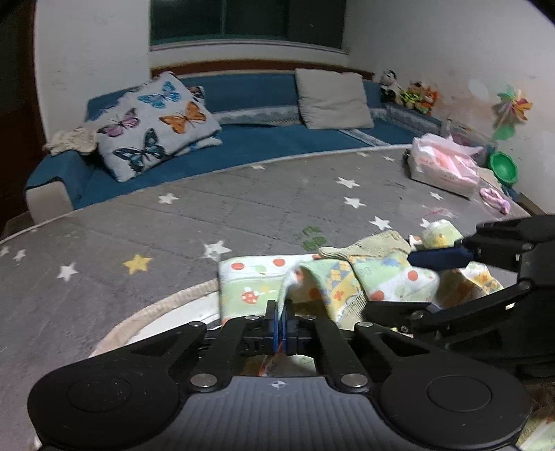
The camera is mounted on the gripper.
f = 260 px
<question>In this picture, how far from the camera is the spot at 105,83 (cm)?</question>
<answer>Around 109.3 cm.</answer>
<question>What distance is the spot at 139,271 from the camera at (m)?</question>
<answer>I'd estimate 0.206 m.</answer>
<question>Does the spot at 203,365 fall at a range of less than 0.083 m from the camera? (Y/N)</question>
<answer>Y</answer>
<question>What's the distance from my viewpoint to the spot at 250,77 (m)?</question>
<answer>About 1.422 m from the camera.</answer>
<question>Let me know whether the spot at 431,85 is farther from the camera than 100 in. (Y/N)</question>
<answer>N</answer>
